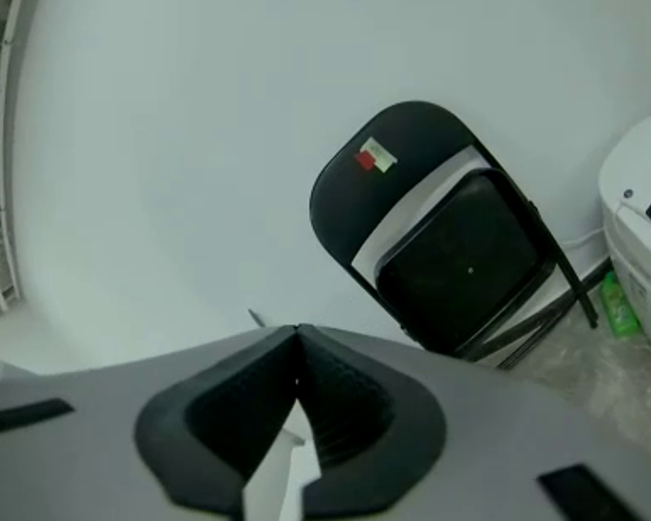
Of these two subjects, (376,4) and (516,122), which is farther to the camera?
(516,122)

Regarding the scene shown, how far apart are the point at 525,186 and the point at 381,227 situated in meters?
0.435

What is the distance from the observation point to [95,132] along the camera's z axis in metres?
0.674

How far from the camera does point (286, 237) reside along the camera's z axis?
0.811 metres

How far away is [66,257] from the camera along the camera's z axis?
42.78 inches

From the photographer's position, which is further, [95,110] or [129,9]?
[95,110]

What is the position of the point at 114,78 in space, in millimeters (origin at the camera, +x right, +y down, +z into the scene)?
(-734, -598, 555)

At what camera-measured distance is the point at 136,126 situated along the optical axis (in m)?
0.649

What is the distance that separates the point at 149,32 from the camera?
1.541 ft

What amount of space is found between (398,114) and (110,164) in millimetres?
1044

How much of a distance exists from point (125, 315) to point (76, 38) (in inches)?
54.93

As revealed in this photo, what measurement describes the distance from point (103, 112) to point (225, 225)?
0.656 metres

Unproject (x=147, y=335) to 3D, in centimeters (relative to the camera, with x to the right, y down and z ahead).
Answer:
(-98.1, 47.3, 126.6)

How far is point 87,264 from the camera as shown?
106.7cm

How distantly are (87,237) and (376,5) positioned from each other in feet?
5.026

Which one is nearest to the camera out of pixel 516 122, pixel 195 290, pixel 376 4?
pixel 376 4

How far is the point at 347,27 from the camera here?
45.7 centimetres

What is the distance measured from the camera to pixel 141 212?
2.754 feet

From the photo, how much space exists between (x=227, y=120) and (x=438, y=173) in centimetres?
60.6

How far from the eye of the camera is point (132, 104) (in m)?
0.605

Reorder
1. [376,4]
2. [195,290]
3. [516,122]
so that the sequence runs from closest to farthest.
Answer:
[376,4], [516,122], [195,290]

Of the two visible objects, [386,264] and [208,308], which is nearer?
[386,264]

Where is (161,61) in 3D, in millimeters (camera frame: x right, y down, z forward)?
(-498, -587, 525)
